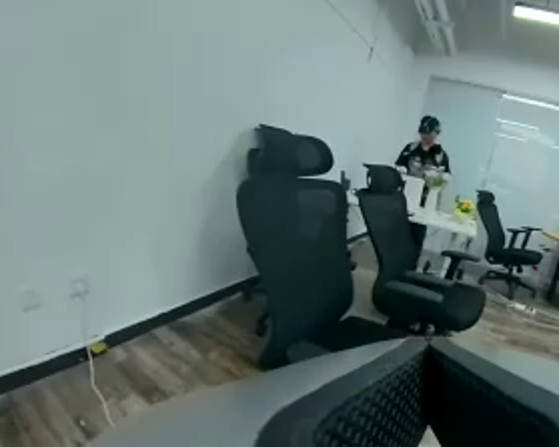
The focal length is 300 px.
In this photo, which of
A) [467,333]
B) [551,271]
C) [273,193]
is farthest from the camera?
[551,271]

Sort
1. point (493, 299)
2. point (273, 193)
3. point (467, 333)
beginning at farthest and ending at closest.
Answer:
1. point (493, 299)
2. point (467, 333)
3. point (273, 193)

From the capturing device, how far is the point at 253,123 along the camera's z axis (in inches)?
71.68

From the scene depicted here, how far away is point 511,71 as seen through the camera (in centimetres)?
255.3

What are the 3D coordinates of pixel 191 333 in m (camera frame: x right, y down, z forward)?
(-0.493, 0.580, 1.725)

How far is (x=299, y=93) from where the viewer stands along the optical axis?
201.4cm

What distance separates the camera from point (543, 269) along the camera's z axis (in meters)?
2.552

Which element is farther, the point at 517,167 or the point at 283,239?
the point at 517,167

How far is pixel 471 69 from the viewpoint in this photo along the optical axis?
2.863 metres

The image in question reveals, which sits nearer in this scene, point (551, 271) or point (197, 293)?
point (197, 293)

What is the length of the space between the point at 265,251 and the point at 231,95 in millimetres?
1052

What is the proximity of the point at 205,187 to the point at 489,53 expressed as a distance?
3.497 metres

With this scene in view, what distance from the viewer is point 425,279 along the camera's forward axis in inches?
47.52

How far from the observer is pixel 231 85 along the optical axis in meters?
1.609

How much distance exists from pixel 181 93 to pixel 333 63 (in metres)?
1.271

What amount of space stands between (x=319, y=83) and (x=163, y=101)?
1.193 m

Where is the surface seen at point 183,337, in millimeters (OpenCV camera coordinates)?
(-526, 588, 1685)

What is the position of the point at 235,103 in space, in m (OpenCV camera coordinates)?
(-0.267, -0.638, 1.677)

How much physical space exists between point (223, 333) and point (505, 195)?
3194 mm

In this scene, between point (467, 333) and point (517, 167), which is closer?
point (467, 333)

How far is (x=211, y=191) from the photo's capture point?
177.5 centimetres

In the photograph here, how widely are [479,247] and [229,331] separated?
9.478 feet

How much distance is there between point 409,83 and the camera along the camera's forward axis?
337.9cm
